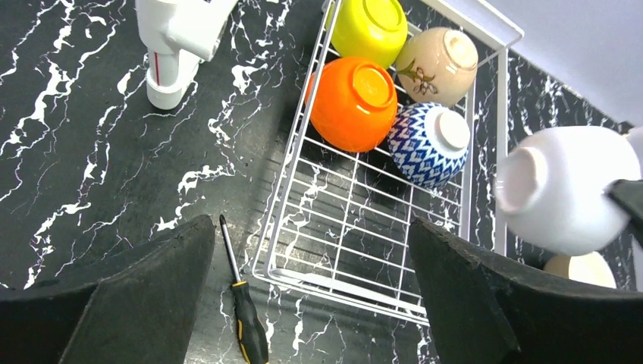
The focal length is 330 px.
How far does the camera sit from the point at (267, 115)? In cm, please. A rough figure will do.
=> About 41 centimeters
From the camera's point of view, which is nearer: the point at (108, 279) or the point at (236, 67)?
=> The point at (108, 279)
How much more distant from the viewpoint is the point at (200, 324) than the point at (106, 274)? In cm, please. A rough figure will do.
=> About 24 centimeters
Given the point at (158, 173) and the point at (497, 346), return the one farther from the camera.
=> The point at (158, 173)
